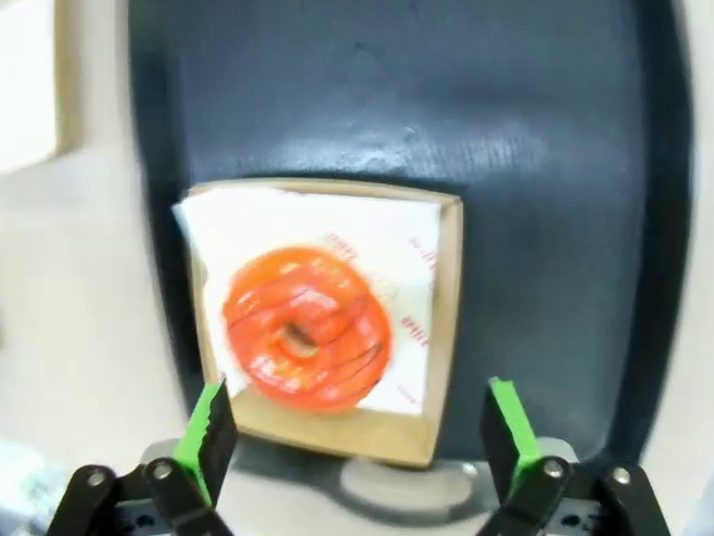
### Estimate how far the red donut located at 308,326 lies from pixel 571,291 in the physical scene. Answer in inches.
5.4

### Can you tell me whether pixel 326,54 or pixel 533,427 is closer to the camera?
pixel 326,54

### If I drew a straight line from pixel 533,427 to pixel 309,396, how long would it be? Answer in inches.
5.3

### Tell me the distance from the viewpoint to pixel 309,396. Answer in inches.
9.1

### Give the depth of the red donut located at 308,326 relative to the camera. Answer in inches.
8.6

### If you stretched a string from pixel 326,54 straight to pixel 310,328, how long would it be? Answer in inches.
5.4

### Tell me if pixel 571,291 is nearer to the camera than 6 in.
No

